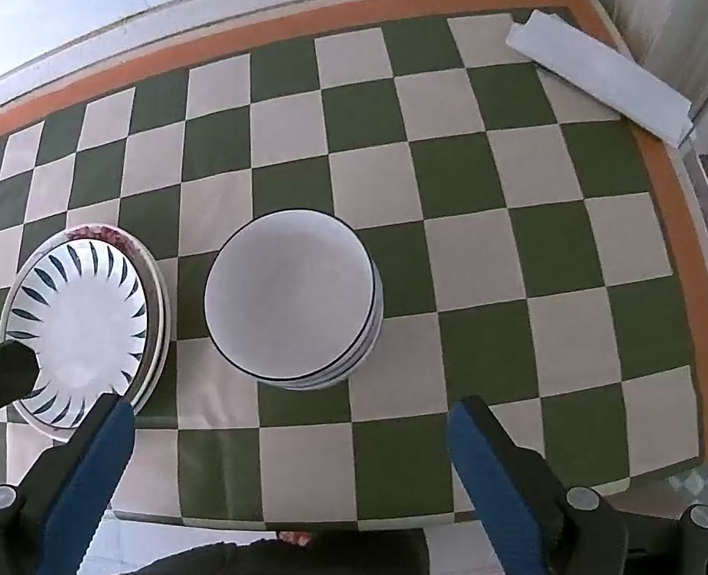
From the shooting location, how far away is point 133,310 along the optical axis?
39.0 cm

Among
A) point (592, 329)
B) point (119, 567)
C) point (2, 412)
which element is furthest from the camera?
point (119, 567)

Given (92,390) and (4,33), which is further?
(4,33)

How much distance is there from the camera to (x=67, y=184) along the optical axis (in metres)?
0.48

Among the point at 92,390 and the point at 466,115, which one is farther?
the point at 466,115

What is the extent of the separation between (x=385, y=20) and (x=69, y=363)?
0.49 metres

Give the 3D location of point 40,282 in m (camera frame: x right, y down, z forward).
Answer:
(-0.314, -0.004, 0.402)

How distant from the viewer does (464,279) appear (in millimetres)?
387

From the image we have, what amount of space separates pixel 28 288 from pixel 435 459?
0.42 meters

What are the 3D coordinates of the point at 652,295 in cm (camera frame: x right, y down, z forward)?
(26.6, 0.9, 36.0)

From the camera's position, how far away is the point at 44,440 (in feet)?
1.29

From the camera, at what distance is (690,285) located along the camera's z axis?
0.36 meters

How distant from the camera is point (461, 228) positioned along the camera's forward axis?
0.40 m

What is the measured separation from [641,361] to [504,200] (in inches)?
7.29

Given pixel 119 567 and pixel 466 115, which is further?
pixel 119 567

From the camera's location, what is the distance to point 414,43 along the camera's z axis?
460 millimetres

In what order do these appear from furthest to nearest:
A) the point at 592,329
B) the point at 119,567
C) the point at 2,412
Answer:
the point at 119,567, the point at 2,412, the point at 592,329

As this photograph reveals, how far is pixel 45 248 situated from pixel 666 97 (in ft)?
2.15

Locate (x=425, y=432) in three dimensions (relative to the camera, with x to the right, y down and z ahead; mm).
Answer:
(58, 113, 358)

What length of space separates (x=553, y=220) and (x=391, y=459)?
242mm

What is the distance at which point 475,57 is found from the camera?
0.45 meters

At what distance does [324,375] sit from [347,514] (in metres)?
0.14

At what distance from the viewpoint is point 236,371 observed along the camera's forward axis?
1.282 ft
